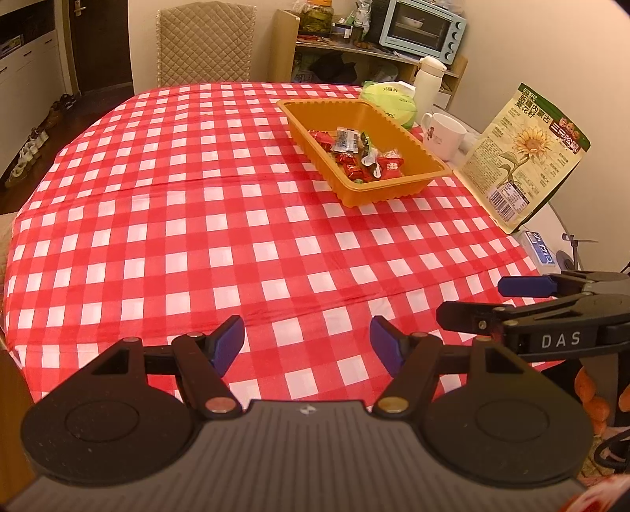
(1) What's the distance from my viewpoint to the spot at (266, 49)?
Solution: 1256 millimetres.
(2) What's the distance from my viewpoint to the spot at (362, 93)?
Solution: 583 millimetres.
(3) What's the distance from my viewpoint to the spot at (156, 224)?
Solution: 357 millimetres.
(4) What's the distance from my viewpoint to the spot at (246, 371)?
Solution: 266 millimetres.
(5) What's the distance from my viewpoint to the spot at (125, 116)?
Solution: 531 millimetres.
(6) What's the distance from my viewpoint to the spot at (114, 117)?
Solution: 527 millimetres.
